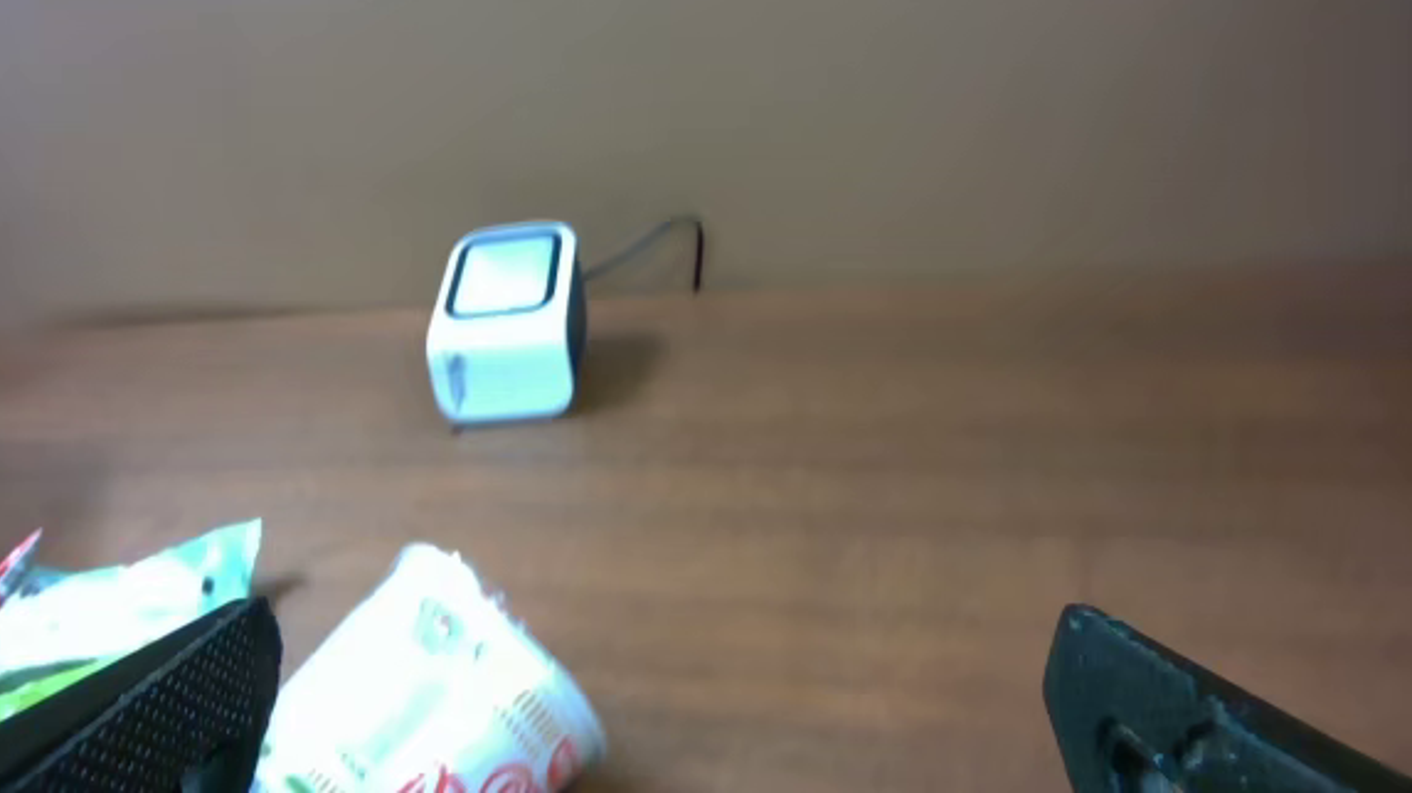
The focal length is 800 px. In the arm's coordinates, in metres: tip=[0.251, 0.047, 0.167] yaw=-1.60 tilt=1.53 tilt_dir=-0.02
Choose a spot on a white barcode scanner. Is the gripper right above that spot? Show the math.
White barcode scanner: pixel (508, 323)
Spot straight below the gripper: below the image
Offset right in the image ≈ -0.115 m
Offset up in the image ≈ 0.370 m
Image right, in the arm's axes = (cos(yaw), sin(yaw)) = (cos(-1.60), sin(-1.60)) = (-0.029, -1.000)
Image up, in the arm's axes = (-sin(yaw), cos(yaw)) = (1.000, -0.029)
Move = offset right × image right + offset up × image up = -0.115 × (-0.029, -1.000) + 0.370 × (1.000, -0.029) = (0.373, 0.104) m
Goal = tip + move = (0.251, 0.047) + (0.373, 0.104) = (0.624, 0.151) m
Distance to move = √(0.373² + 0.104²) = 0.387 m
Lined up (within 0.02 m)? 0.387 ≥ 0.02, so no
